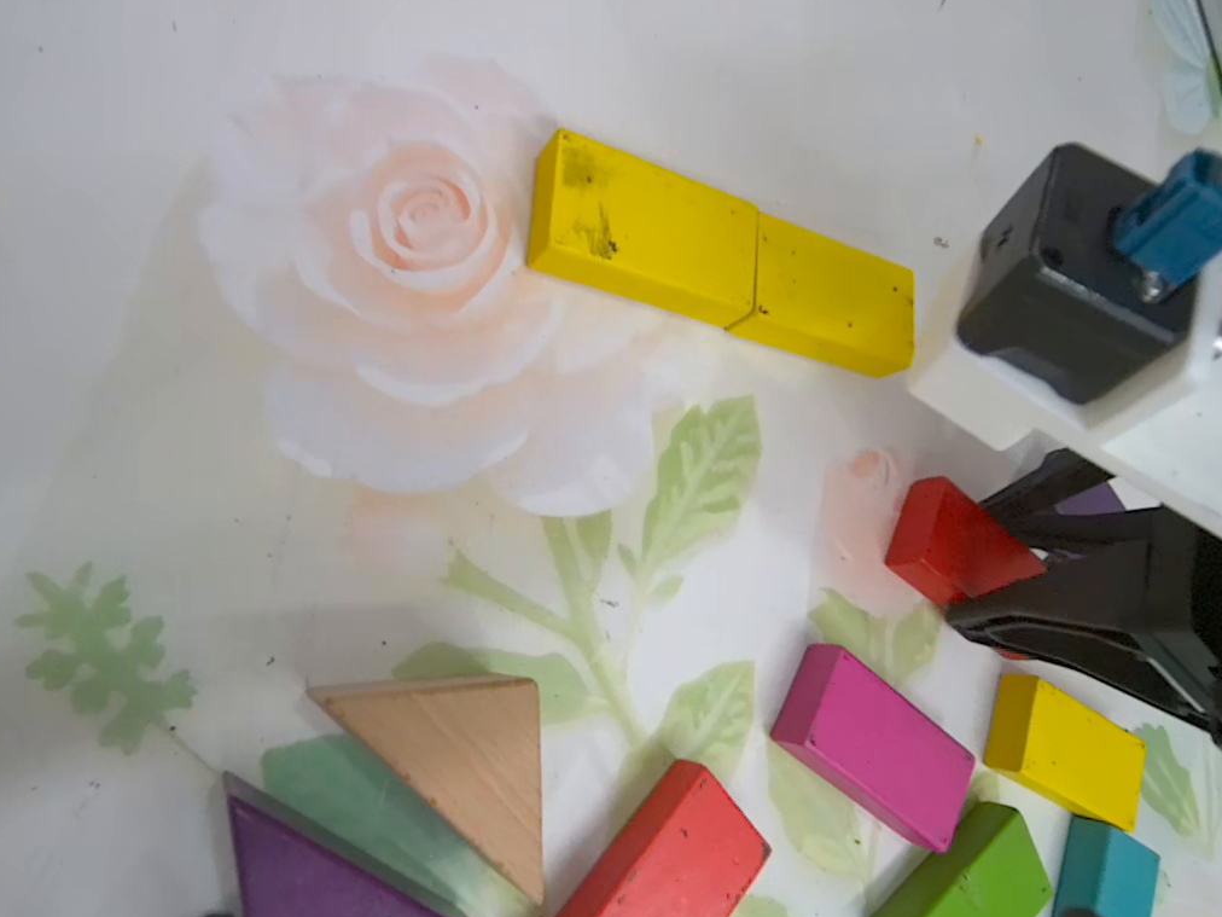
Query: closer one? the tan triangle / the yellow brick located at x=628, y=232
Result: tan triangle
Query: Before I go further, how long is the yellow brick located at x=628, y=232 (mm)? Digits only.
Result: 62
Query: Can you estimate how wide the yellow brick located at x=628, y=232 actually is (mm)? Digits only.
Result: 33
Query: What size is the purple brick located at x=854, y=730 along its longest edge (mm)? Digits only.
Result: 64
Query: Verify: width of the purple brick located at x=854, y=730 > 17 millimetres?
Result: yes
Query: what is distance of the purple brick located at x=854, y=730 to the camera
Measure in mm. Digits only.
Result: 222
